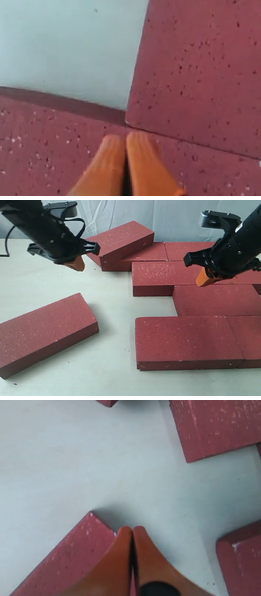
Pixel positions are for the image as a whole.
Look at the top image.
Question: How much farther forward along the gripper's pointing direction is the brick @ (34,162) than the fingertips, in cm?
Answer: around 11.0 cm

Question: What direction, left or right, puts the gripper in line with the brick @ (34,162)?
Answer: left

